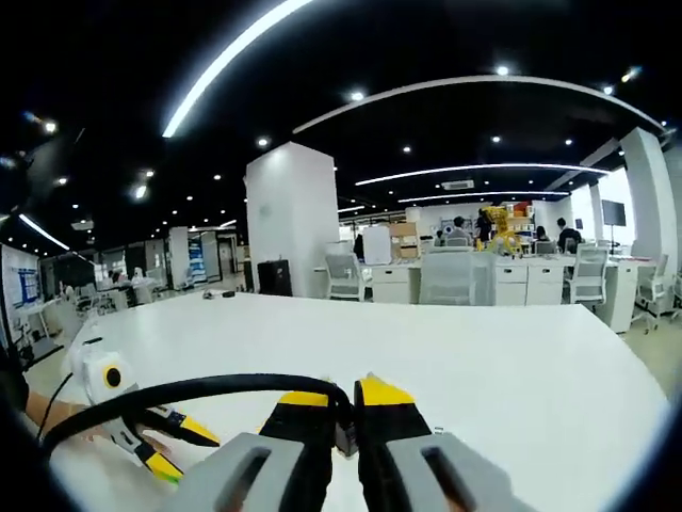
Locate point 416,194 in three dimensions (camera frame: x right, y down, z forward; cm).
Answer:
(172.0, -184.5, 497.5)

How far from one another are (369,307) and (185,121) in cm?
329.3

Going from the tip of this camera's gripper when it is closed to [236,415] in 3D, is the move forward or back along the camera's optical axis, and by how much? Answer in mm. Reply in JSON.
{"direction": "forward", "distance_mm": 151}

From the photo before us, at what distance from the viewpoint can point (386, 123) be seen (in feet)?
9.71

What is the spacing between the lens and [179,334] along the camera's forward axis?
639 mm

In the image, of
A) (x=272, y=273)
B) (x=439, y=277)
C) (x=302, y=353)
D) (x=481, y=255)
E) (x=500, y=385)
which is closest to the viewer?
(x=500, y=385)

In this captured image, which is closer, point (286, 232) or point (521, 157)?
point (286, 232)

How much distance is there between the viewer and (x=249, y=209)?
3178 millimetres

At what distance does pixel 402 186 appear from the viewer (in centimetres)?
503.1

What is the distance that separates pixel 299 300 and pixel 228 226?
199.31 inches

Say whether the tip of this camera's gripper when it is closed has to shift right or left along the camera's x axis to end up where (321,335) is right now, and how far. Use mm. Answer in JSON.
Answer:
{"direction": "left", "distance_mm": 76}

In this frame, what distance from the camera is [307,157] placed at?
9.724 ft

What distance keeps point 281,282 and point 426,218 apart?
4070 mm

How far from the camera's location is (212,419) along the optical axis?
258 millimetres

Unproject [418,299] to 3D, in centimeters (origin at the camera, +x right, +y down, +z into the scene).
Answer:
(78.6, 29.0, 229.4)

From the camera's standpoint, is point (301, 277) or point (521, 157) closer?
point (301, 277)

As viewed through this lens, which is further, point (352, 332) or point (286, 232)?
point (286, 232)

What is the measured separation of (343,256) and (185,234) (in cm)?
549.5

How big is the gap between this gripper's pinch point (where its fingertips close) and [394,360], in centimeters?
35.2

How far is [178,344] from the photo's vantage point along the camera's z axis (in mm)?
552

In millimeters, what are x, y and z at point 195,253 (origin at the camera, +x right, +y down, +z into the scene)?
(-3944, -494, 5043)

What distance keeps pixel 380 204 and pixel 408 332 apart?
199.81 inches

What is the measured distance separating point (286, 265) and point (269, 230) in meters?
0.63

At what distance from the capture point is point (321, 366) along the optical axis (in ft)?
1.46

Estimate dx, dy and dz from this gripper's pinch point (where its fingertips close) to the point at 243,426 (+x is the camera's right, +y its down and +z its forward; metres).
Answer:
(-0.163, 0.177, 0.128)

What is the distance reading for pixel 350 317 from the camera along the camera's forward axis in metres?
0.77

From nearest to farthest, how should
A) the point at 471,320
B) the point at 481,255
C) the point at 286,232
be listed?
the point at 471,320
the point at 481,255
the point at 286,232
